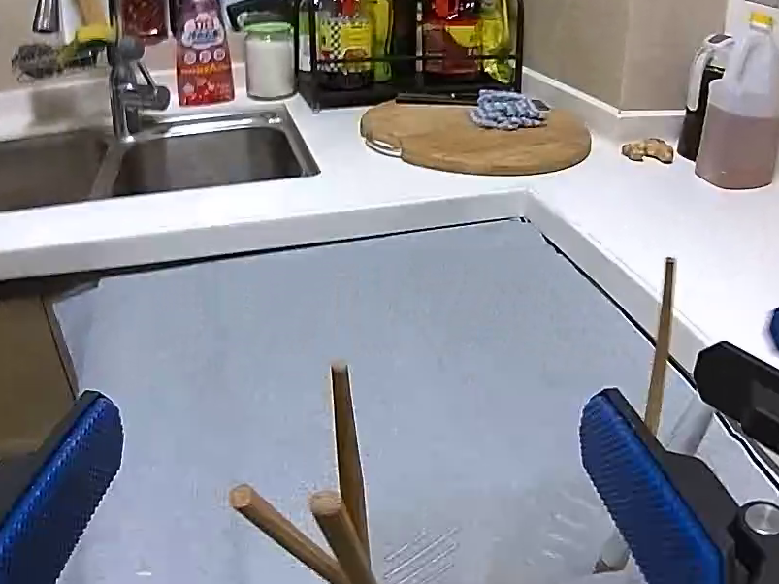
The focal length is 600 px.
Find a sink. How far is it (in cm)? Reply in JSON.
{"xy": [121, 170], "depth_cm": 85.8}
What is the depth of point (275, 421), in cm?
43.2
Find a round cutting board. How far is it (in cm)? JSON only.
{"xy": [473, 139], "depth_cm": 81.2}
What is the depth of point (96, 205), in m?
0.670
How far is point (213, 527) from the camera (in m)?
0.345
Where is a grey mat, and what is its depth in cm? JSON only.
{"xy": [255, 333], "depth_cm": 52.8}
